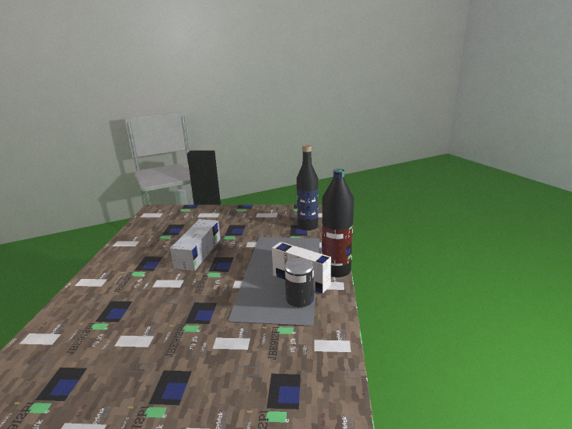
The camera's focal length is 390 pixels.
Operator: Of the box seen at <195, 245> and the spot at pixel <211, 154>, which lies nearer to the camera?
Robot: The box seen at <195, 245>.
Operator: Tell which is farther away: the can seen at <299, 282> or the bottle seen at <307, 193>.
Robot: The bottle.
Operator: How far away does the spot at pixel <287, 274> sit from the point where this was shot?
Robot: Approx. 0.982 m.
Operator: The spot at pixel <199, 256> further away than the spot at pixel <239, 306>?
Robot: Yes.
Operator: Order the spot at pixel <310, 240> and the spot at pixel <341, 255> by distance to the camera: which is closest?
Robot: The spot at pixel <341, 255>.
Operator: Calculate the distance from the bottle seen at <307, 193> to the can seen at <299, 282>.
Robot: Approx. 0.446 m.
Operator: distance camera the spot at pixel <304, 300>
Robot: Approx. 1.000 m.
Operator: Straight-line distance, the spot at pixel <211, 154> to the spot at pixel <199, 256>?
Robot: Approx. 1.419 m.
